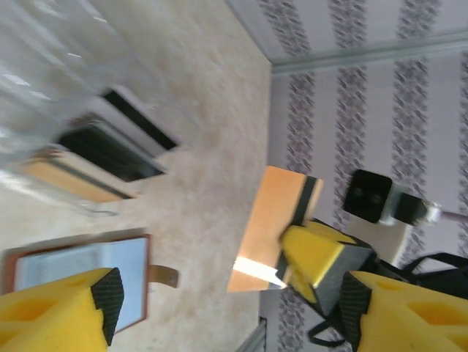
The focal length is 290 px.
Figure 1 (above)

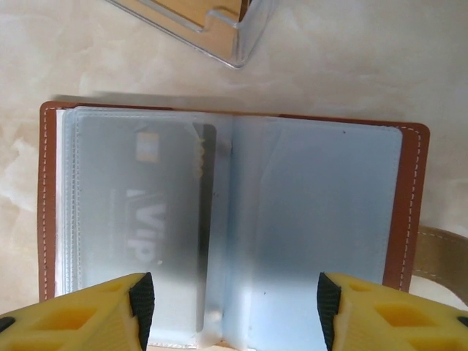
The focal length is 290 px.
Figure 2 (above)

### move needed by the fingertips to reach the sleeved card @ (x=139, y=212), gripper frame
Left by 1.5 inches, up by 0.4 inches, forward by 1.1 inches

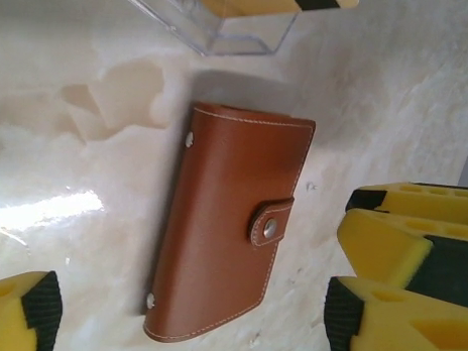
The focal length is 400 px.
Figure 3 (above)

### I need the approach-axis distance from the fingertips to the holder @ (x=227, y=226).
Around 2.8 inches

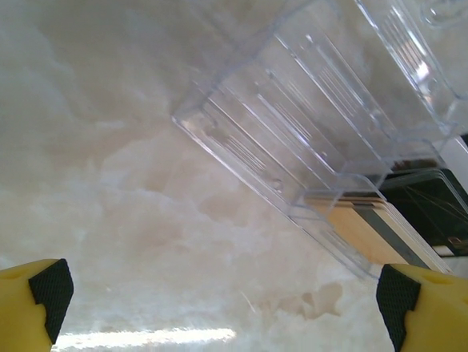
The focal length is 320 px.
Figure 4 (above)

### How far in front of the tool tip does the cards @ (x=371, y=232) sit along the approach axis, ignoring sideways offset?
Around 3.5 inches

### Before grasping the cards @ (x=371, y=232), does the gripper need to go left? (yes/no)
No

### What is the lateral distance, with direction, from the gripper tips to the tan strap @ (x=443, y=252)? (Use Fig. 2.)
Right by 3.3 inches

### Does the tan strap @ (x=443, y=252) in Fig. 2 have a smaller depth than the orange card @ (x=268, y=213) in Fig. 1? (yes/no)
Yes

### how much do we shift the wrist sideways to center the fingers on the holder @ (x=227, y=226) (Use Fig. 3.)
Right by 0.6 inches

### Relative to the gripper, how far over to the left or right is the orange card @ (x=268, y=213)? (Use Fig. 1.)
Right by 0.9 inches

